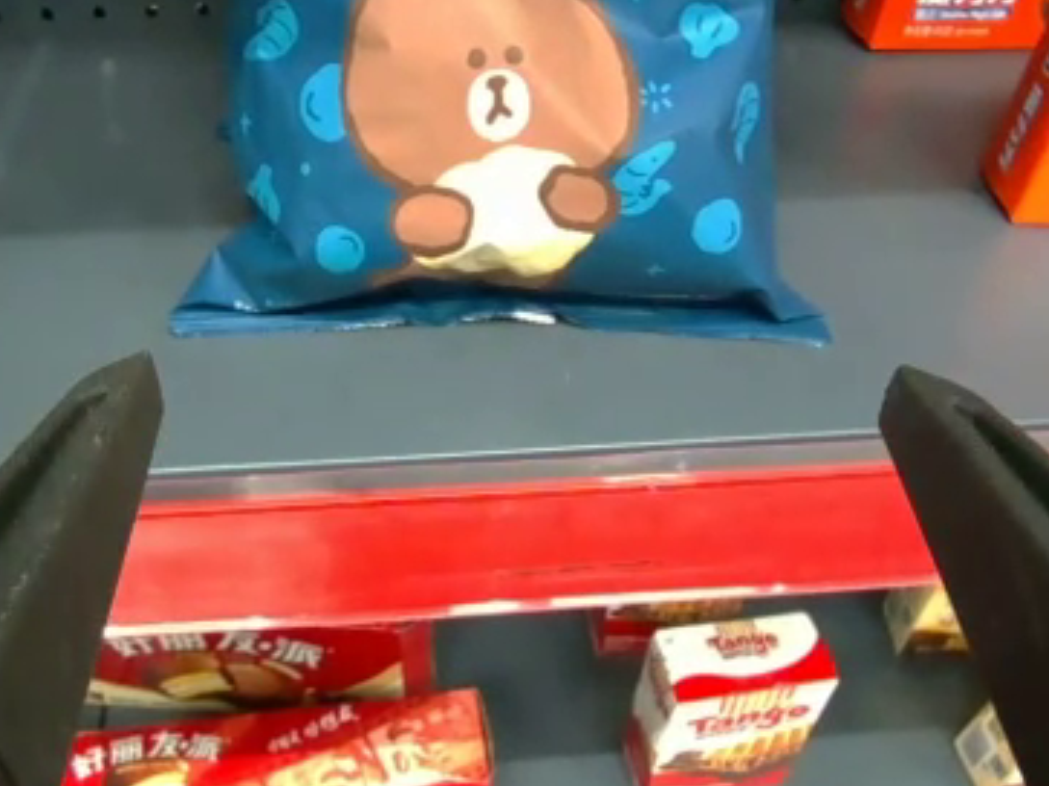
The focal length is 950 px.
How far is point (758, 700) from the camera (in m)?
0.518
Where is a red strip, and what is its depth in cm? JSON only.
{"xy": [443, 550], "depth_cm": 26.6}
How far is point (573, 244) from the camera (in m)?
0.269
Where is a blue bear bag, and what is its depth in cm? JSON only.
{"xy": [501, 53], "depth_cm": 24.8}
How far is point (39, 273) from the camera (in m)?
0.325
